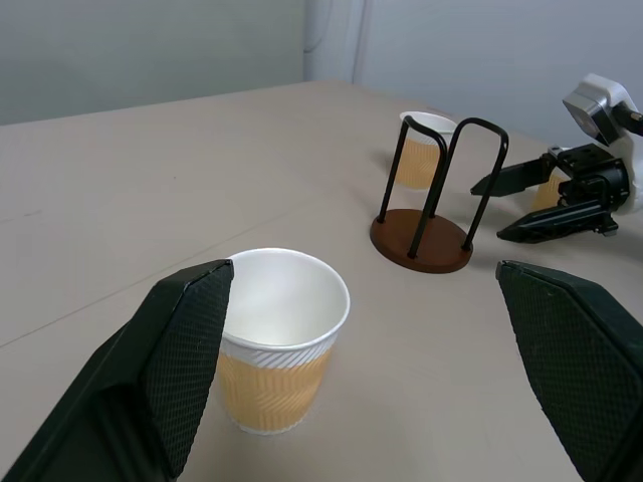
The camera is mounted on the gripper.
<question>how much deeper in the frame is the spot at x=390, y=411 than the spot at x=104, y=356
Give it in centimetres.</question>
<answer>18.2 cm</answer>
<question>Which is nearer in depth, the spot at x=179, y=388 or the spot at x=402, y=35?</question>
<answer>the spot at x=179, y=388</answer>
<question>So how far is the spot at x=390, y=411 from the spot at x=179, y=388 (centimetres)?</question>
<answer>20.3 cm</answer>
